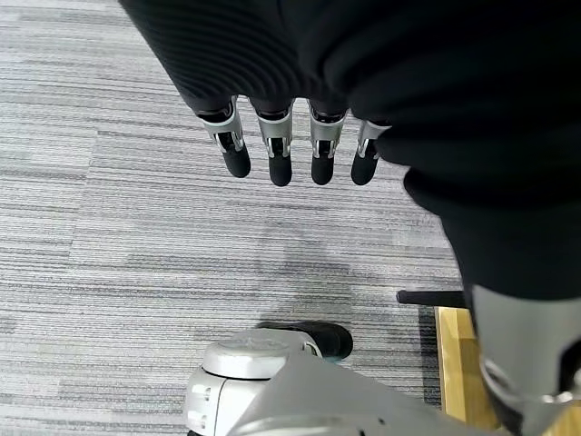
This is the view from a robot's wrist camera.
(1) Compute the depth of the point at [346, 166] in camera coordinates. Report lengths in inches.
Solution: 24 inches
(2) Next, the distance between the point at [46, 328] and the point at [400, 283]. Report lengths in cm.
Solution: 67 centimetres
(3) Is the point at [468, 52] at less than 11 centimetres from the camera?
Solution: yes
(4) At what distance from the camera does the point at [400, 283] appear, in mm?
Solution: 573 millimetres
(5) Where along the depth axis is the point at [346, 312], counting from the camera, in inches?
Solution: 22 inches
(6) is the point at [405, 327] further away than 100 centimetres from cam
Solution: no
